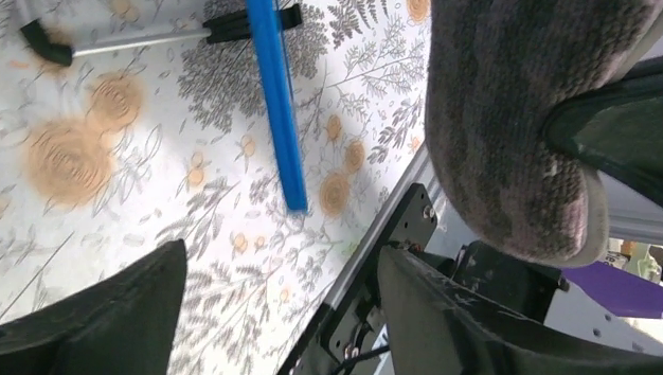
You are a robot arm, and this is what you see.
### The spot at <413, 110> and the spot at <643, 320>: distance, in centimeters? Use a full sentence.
The straight-line distance between the spot at <413, 110> and the spot at <643, 320> is 48.5 centimeters.

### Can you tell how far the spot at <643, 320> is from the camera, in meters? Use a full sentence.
Along the camera's viewing axis, the spot at <643, 320> is 0.673 meters out.

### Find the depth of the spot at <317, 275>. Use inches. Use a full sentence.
From the lens, the spot at <317, 275> is about 15.4 inches away.

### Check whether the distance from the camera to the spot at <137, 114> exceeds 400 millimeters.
No

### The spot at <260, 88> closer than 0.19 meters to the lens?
No

